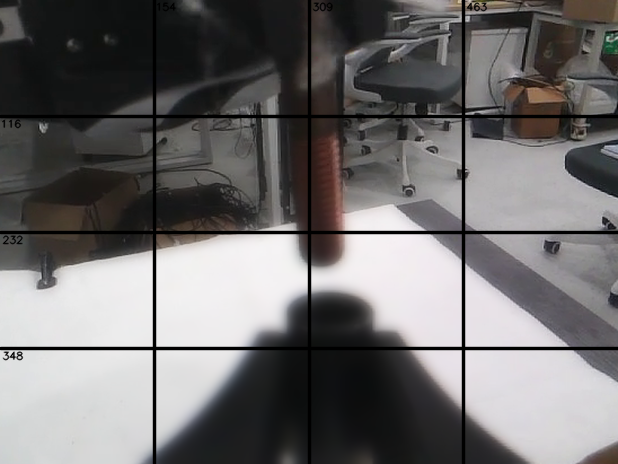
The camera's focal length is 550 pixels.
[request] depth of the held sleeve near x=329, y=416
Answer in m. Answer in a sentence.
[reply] From the viewpoint of this photo, the held sleeve near x=329, y=416 is 0.11 m away.
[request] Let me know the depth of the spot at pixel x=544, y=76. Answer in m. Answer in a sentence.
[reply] The spot at pixel x=544, y=76 has a depth from the camera of 3.40 m.
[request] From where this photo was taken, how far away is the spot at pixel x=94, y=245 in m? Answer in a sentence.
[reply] The spot at pixel x=94, y=245 is at a depth of 2.06 m.
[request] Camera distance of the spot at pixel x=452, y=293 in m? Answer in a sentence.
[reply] The spot at pixel x=452, y=293 is at a depth of 0.68 m.
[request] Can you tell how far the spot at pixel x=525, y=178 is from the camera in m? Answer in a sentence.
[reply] The spot at pixel x=525, y=178 appears at a camera distance of 2.73 m.
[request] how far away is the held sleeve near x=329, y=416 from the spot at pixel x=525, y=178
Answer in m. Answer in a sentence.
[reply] The held sleeve near x=329, y=416 lies at a distance from the spot at pixel x=525, y=178 of about 2.85 m.
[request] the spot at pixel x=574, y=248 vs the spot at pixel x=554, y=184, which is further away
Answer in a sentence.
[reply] Comparing the spot at pixel x=574, y=248 with the spot at pixel x=554, y=184, the object at greater depth is the spot at pixel x=554, y=184.
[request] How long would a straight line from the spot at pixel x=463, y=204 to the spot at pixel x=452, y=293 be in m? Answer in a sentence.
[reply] The spot at pixel x=463, y=204 and the spot at pixel x=452, y=293 sit about 1.87 m from each other.
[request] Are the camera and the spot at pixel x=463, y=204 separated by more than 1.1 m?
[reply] yes
